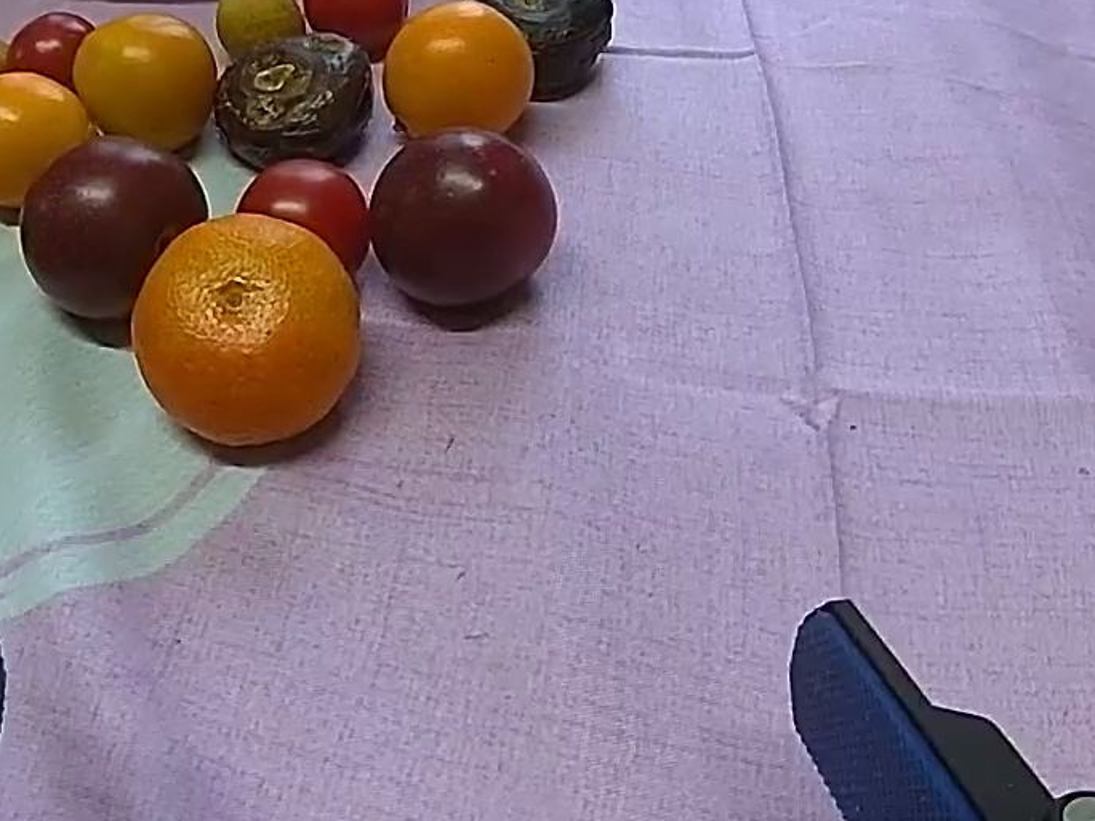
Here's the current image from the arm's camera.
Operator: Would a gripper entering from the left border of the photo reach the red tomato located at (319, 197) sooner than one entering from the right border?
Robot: yes
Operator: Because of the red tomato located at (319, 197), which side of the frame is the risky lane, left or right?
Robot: left
